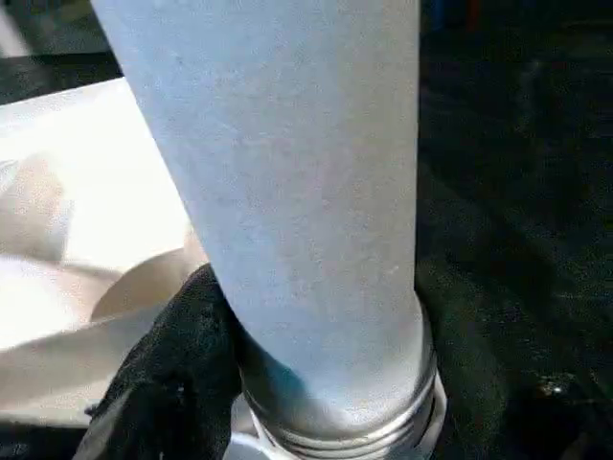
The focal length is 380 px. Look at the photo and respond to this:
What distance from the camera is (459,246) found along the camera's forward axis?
0.792ft

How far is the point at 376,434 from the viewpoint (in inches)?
3.55

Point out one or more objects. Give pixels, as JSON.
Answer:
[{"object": "white tabletop", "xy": [67, 240]}, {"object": "pale tapered table leg", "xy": [288, 192]}]
